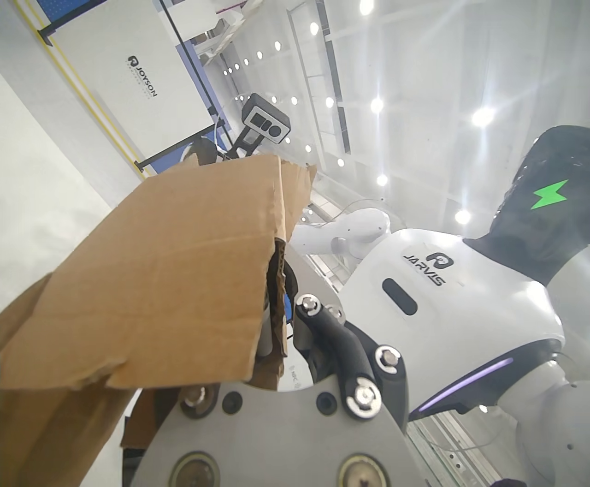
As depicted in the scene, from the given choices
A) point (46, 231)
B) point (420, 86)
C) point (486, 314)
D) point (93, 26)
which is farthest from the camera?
point (420, 86)

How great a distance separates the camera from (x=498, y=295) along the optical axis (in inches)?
10.56

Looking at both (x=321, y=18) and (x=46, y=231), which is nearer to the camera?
(x=46, y=231)

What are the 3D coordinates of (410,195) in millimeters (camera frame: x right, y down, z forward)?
(2856, -1154, 4846)

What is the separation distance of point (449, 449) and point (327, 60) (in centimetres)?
814.5

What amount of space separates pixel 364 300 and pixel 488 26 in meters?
4.36

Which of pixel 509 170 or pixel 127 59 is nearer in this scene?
pixel 127 59

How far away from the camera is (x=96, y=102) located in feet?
7.17

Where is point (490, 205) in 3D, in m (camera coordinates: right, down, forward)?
(3.554, -0.716, 3.562)

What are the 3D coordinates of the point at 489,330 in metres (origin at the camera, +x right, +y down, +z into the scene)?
(0.251, 0.100, 0.251)

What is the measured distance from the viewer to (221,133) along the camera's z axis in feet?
9.35

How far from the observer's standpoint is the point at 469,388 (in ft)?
0.88

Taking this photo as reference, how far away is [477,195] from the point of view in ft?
12.03

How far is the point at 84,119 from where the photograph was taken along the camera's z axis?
2.05 meters

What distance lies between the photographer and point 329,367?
7.2 centimetres

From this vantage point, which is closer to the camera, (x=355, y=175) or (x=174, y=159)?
(x=174, y=159)

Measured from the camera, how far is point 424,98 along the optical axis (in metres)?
3.62

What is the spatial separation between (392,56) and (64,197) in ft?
16.78

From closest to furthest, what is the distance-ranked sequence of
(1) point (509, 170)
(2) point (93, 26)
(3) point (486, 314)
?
(3) point (486, 314) → (2) point (93, 26) → (1) point (509, 170)

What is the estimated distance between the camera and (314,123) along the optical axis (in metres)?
6.13

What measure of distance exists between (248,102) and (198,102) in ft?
9.14

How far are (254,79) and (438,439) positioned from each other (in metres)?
10.11

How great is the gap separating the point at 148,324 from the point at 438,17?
15.902 ft
